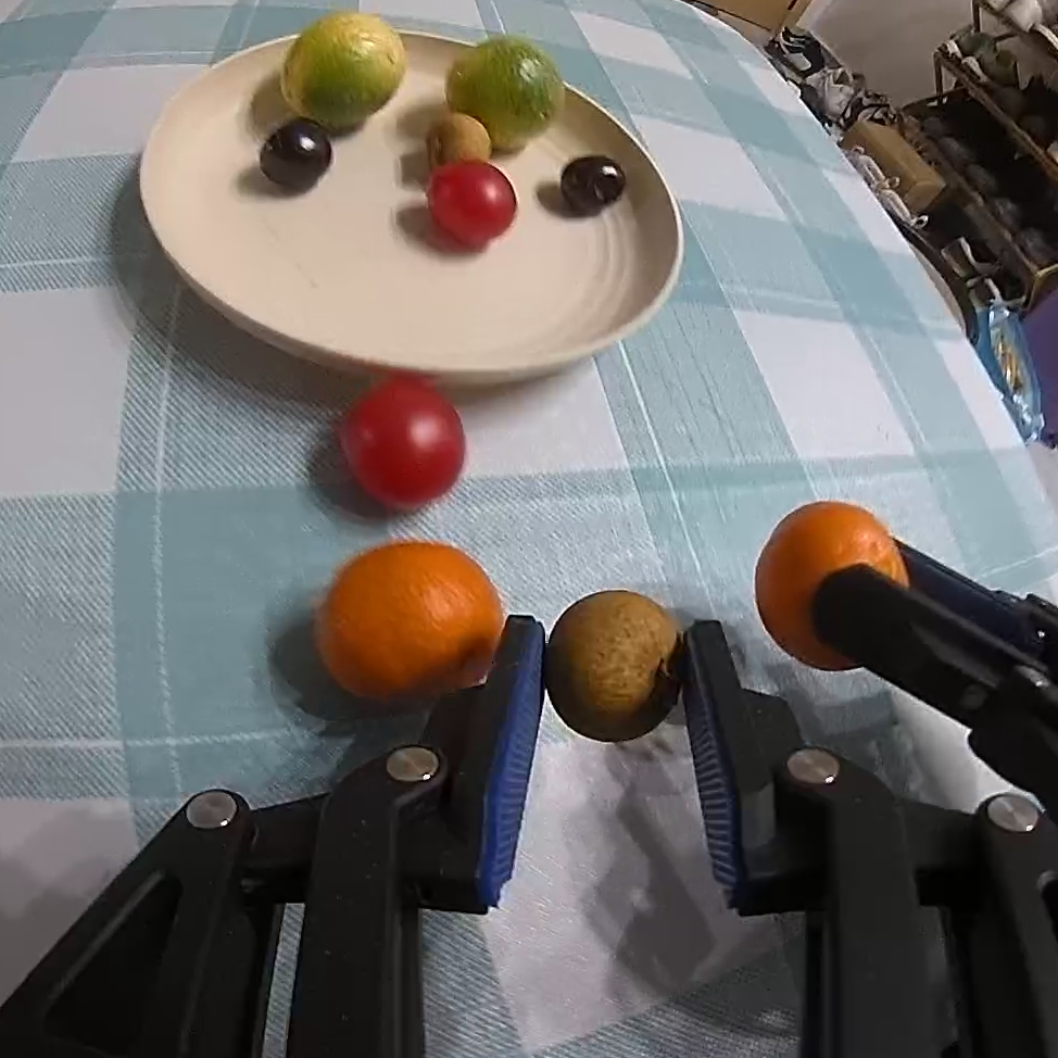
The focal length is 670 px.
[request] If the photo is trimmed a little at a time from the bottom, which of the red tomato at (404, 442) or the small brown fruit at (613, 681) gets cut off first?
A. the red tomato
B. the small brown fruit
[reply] B.
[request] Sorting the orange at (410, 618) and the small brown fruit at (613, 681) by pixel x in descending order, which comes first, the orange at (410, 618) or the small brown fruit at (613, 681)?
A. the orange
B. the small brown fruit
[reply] B.
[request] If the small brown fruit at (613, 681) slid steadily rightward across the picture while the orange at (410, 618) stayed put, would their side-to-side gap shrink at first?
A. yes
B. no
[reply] B.
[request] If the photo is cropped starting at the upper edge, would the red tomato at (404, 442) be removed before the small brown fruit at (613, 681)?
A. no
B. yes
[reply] B.
